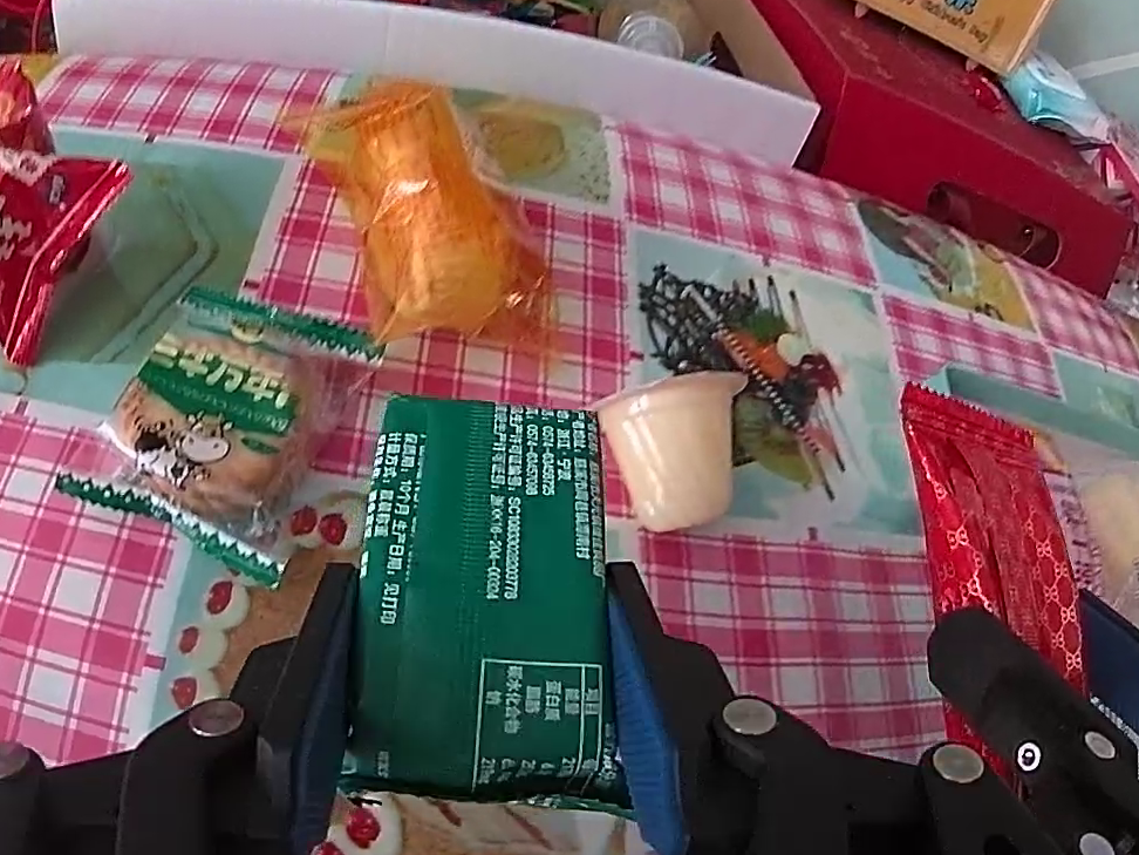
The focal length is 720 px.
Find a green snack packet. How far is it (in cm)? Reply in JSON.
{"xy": [478, 655], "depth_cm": 10.3}
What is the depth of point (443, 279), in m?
0.201
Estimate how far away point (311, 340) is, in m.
0.196
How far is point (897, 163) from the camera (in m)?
0.383
